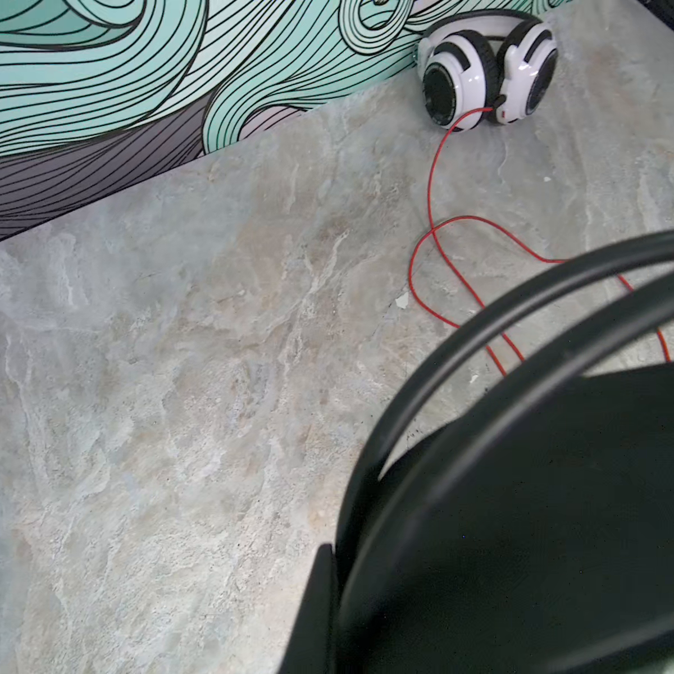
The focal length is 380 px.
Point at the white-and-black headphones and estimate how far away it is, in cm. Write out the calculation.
Position in the image: (468, 78)
Edge pixels: (418, 71), (555, 62)
Size in the image = √((555 − 418)² + (71 − 62)²) = 137 px
Physical size ≈ 15.9 cm
Distance from the camera = focal length × physical size / size in the image = 380 × 15.9 / 137 = 44.1 cm
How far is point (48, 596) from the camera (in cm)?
35.7
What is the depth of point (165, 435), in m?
0.402
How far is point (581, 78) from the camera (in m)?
0.538
